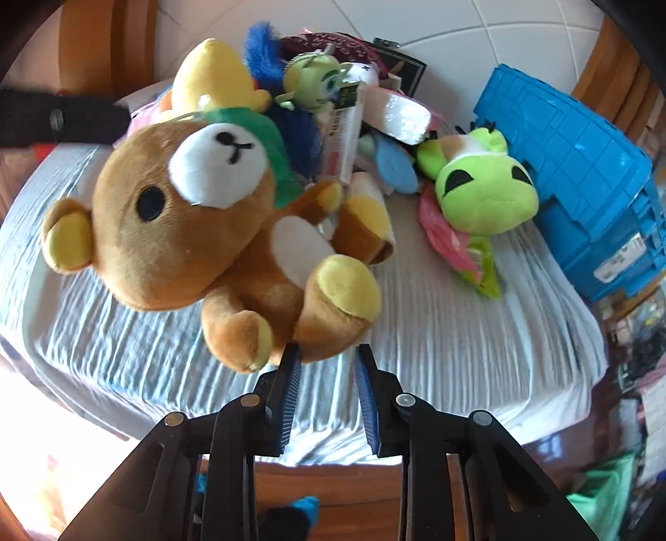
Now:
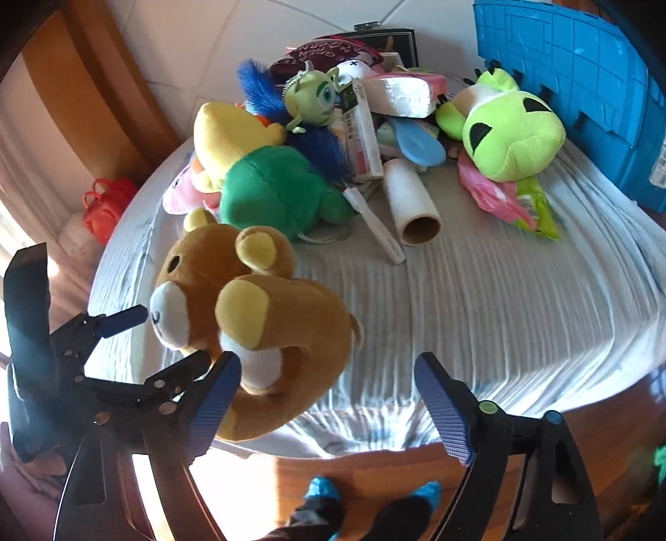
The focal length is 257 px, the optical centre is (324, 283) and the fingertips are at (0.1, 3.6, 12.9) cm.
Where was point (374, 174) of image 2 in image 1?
[342, 179]
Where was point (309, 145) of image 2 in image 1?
[290, 124]
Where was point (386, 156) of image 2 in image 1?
[357, 167]
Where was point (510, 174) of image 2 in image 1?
[471, 226]
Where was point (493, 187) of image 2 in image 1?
[450, 233]
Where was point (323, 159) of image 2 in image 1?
[297, 144]
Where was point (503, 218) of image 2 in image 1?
[451, 264]
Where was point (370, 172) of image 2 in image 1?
[339, 175]
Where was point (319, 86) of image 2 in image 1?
[328, 72]
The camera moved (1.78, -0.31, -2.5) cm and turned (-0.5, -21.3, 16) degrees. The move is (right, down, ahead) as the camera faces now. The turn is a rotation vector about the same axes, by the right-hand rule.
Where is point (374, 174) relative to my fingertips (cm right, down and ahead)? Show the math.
In image 1: (342, 179)
Lens distortion: too large to triangulate
Estimated depth ≈ 22.4 cm
Right of the camera ≈ 4.7 cm
Down from the camera ≈ -10.3 cm
From the fingertips = (right, down, depth) − fingertips = (4.7, -10.3, 22.4) − (0.1, 3.6, 12.9) = (4.6, -13.9, 9.5) cm
Between the fingers? no
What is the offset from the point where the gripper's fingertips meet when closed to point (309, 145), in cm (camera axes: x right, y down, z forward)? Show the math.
In image 1: (290, 124)
Lens distortion: too large to triangulate
Estimated depth ≈ 23.8 cm
Right of the camera ≈ -1.6 cm
Down from the camera ≈ -14.3 cm
From the fingertips = (right, down, depth) − fingertips = (-1.6, -14.3, 23.8) − (0.1, 3.6, 12.9) = (-1.7, -17.9, 10.9) cm
Between the fingers? no
